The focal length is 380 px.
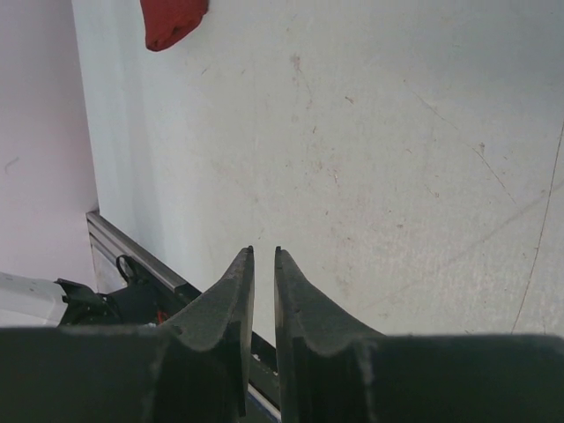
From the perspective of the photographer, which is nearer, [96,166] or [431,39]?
[431,39]

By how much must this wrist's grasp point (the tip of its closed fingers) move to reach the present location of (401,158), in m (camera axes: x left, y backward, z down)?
(-0.081, -0.088, -0.050)

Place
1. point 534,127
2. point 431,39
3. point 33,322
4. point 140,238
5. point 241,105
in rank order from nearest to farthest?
point 534,127 → point 431,39 → point 241,105 → point 33,322 → point 140,238

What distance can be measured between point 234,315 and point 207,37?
33.2 cm

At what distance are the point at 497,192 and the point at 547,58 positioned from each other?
6.5cm

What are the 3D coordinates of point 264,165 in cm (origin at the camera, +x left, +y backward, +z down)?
(1.5, -33.2, -4.0)

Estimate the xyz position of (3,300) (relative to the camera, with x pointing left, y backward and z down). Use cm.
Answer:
(31.0, -40.6, 9.9)

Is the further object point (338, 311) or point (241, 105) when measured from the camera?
point (241, 105)

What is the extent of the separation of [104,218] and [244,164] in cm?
48.0

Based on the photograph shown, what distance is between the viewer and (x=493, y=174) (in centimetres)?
20.1

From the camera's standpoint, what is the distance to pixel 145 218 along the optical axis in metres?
0.551

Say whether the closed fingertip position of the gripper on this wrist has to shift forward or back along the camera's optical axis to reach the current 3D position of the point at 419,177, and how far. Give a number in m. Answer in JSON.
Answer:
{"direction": "forward", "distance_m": 0.082}

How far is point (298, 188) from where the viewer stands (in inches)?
12.12

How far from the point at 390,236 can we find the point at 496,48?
122mm

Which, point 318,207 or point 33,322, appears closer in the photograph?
point 318,207

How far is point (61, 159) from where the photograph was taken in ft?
2.325

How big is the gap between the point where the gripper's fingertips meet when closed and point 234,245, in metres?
0.250

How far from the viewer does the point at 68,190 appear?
733mm

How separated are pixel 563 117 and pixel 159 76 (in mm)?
391

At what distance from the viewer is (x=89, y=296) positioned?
1.616 ft

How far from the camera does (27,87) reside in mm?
638

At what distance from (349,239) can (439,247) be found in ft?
0.219

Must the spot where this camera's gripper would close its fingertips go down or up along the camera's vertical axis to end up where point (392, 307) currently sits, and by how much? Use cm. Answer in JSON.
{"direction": "down", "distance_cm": 4.9}

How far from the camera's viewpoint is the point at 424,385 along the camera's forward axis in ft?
0.102

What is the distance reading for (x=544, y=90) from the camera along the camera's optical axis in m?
0.177

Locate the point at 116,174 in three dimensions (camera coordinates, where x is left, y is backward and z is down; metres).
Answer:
(0.267, -0.601, -0.060)

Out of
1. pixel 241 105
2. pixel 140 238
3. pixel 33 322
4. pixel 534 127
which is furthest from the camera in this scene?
pixel 140 238
